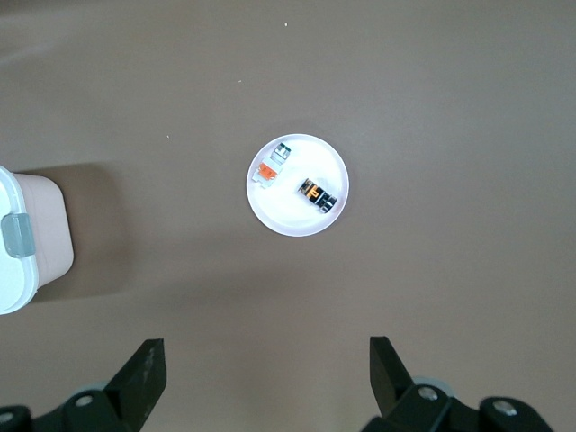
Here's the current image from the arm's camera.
Can you work out the 3D position of the orange switch relative to the camera? Please use x right, y down, z forward and give the numbers in inches.

(1.8, -1.6, 24.3)

